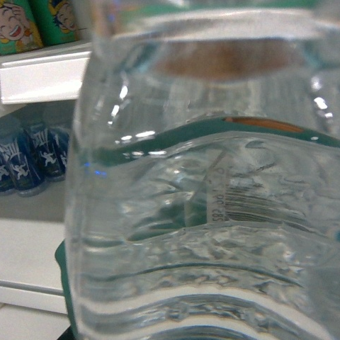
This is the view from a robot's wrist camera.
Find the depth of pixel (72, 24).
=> It's roughly 52.3 centimeters from the lens.
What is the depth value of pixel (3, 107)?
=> Its depth is about 27.0 centimeters.
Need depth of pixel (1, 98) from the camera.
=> It's 26.4 centimeters away.
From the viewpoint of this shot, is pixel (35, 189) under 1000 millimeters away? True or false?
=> True
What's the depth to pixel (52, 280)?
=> Around 41.9 centimeters.
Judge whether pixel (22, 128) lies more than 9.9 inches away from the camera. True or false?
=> True
